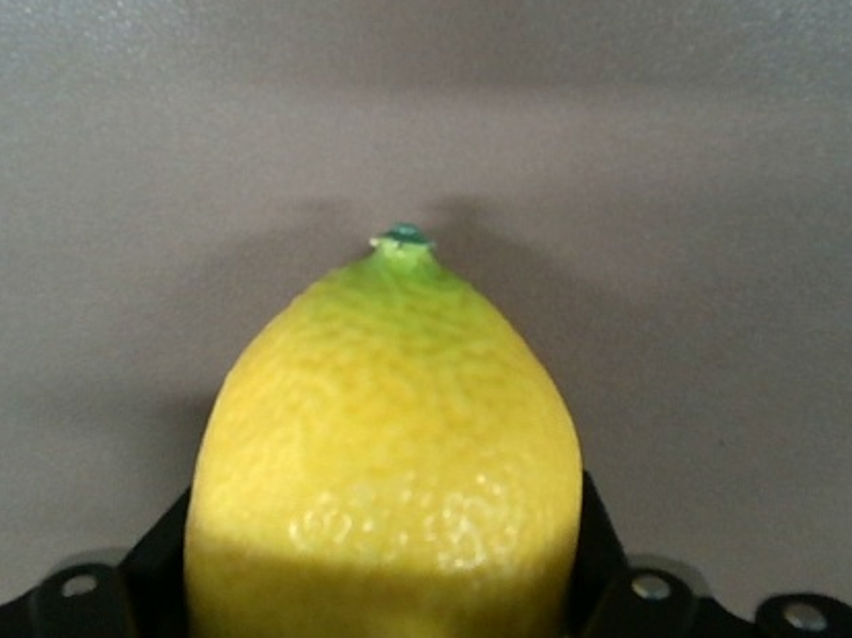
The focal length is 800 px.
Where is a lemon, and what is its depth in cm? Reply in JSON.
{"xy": [385, 513], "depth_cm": 10.4}
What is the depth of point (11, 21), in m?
0.135
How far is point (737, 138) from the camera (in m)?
0.146
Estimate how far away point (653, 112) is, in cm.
14.4
